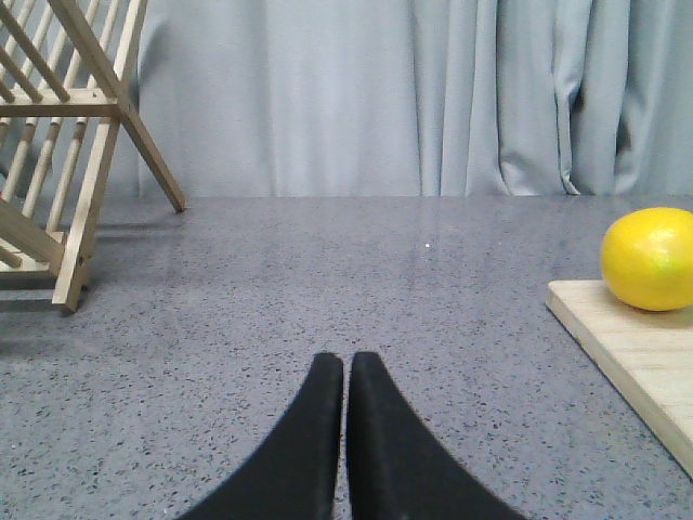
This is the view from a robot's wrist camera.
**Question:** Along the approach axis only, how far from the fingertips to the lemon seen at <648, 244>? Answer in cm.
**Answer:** 19.2 centimeters in the pointing direction.

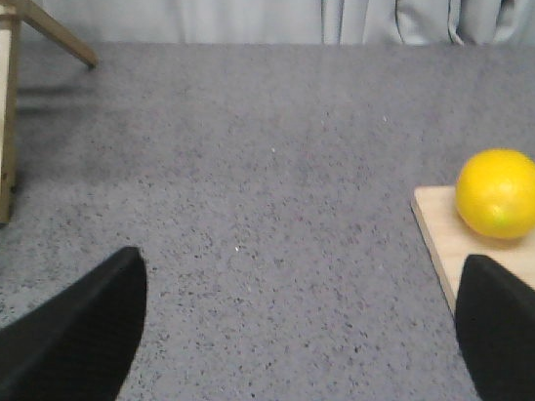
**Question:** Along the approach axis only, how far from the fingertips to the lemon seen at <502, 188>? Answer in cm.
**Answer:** 21.5 centimeters in the pointing direction.

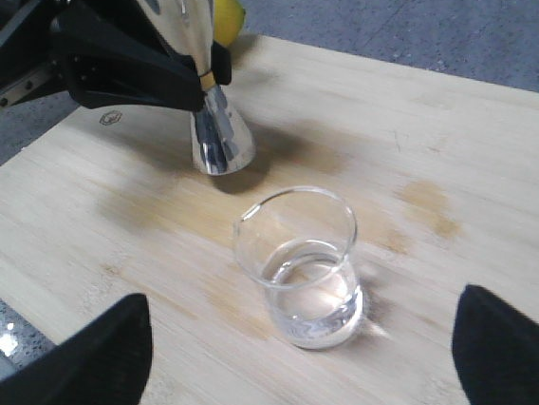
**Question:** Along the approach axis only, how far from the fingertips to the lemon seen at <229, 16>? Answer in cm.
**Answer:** 29.7 centimeters in the pointing direction.

